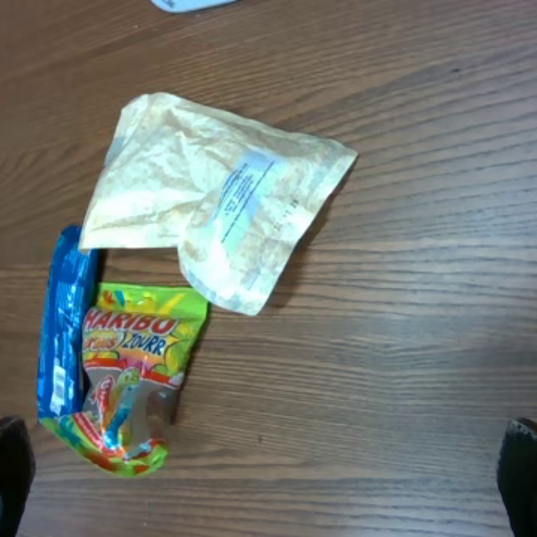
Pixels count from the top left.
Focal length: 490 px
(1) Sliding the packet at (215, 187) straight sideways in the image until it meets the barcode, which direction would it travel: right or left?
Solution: left
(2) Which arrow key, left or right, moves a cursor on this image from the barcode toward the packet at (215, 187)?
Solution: right
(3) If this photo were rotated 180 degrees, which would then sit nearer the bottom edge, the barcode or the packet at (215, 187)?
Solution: the packet
